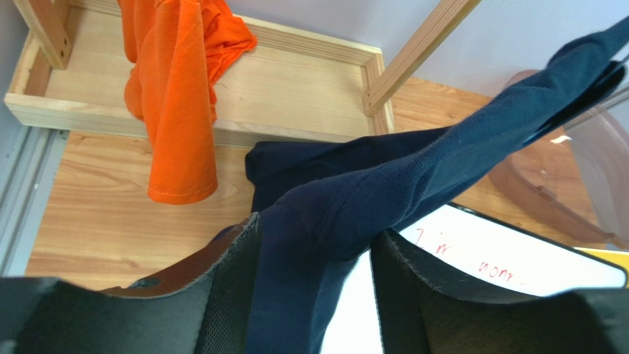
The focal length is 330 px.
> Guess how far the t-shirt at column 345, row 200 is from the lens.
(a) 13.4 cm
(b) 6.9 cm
(a) 13.4 cm
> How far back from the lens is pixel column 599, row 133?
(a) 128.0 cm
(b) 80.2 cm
(b) 80.2 cm
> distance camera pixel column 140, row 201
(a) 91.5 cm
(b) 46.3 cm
(b) 46.3 cm
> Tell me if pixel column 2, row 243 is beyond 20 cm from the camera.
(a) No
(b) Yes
(b) Yes
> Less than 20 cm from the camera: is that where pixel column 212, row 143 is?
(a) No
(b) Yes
(a) No
